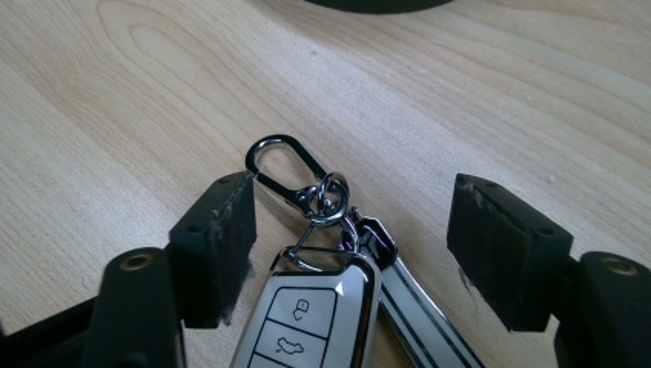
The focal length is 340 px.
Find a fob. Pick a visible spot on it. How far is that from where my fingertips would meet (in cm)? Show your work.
Where the fingertips would meet: at (351, 203), depth ≈ 11.2 cm
Fob: at (310, 325), depth ≈ 9.1 cm
Ahead = object depth − fingertip depth = 9.1 − 11.2 = -2.1 cm
Right of the fingertips ≈ -1.3 cm
Down from the fingertips ≈ 3.2 cm
Distance = √(ahead² + right² + down²) = √((-2.1)² + (-1.3)² + 3.2²) = 4.0 cm
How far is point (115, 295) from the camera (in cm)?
5.6
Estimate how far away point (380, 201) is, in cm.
12.4
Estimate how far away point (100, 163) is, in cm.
13.0
